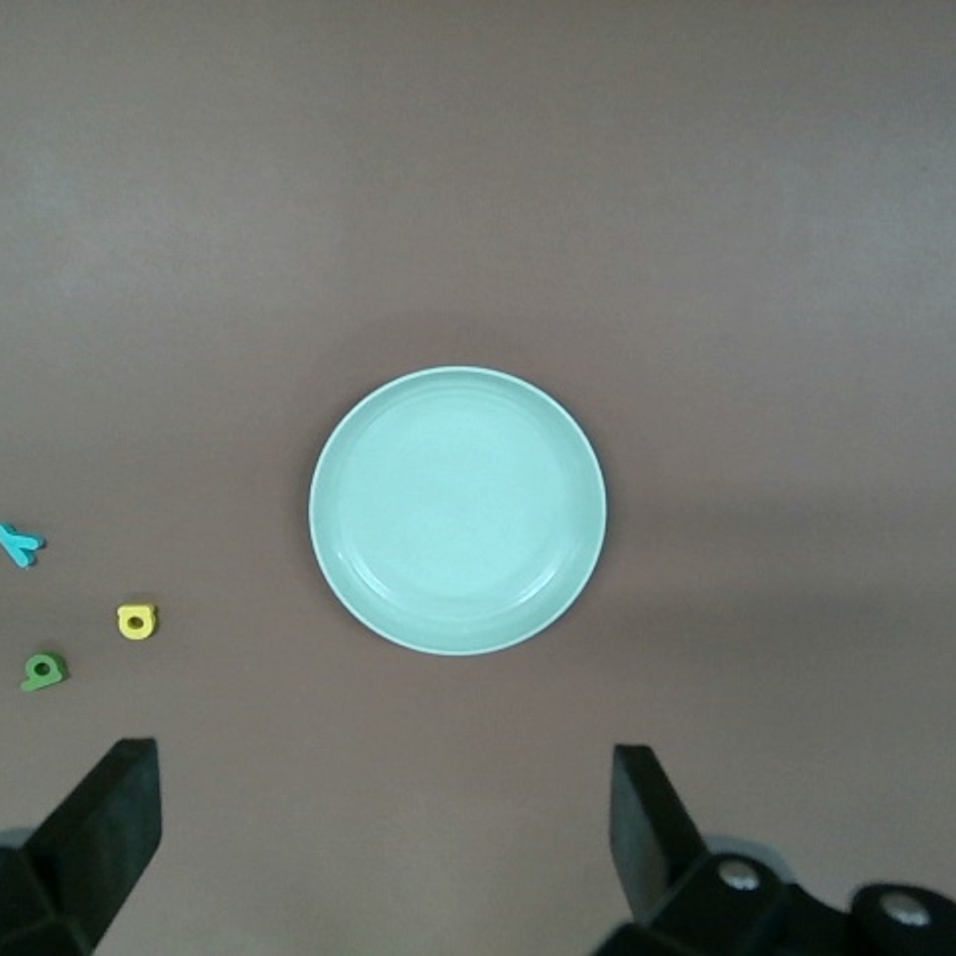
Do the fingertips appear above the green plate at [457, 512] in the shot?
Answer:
no
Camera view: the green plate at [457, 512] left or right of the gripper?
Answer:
right
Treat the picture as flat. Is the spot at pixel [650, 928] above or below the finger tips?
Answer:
below
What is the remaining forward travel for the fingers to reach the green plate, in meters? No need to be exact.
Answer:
0.37 metres
